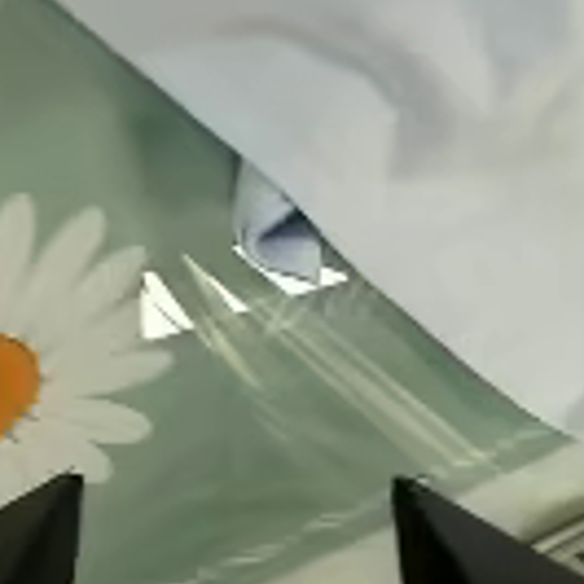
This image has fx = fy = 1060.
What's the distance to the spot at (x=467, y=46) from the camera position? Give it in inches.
Somewhere near 13.3 inches.
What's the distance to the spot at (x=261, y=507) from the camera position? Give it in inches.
Somewhere near 15.0 inches.
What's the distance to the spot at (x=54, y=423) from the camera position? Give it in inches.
Somewhere near 12.3 inches.
